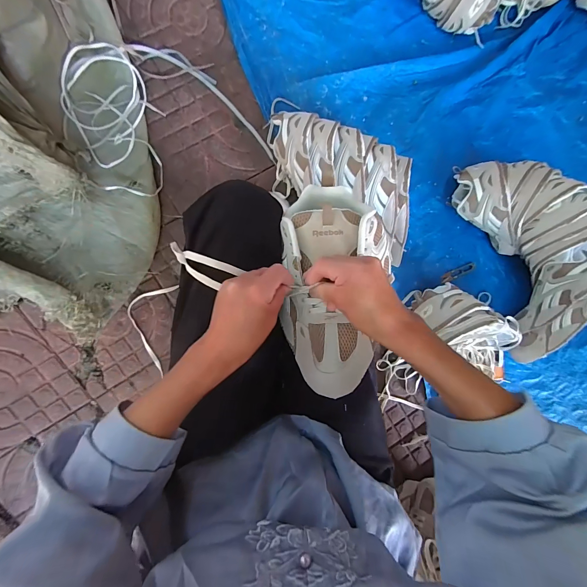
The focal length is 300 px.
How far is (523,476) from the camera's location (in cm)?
25.4

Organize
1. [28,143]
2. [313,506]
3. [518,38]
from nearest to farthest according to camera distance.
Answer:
[313,506] → [28,143] → [518,38]

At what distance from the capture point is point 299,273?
0.346 m

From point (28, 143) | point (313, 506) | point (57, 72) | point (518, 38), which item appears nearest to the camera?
point (313, 506)

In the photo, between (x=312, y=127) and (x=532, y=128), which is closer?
(x=312, y=127)

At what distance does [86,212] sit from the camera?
64.3cm

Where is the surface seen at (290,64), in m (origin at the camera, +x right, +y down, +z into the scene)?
(-0.004, -0.552, 0.728)

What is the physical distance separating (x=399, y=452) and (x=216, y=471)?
0.587m

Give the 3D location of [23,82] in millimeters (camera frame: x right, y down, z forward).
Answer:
(-505, -397, 586)

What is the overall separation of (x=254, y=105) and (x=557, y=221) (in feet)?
2.352

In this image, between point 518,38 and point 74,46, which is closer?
point 74,46

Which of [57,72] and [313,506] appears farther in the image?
[57,72]

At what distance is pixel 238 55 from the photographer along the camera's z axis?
712 millimetres

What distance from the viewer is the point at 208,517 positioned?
12.02 inches

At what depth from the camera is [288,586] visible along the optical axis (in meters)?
0.220

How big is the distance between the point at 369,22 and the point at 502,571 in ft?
3.421

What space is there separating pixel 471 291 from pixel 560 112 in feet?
1.865

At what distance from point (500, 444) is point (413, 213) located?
0.626 metres

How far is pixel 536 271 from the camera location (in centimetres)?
70.0

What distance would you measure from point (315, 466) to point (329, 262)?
0.748 ft

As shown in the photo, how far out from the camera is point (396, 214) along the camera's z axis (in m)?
0.629

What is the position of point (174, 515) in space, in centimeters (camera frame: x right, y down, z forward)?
(-12.0, 22.7, 31.6)

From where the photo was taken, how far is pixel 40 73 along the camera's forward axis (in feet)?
1.963
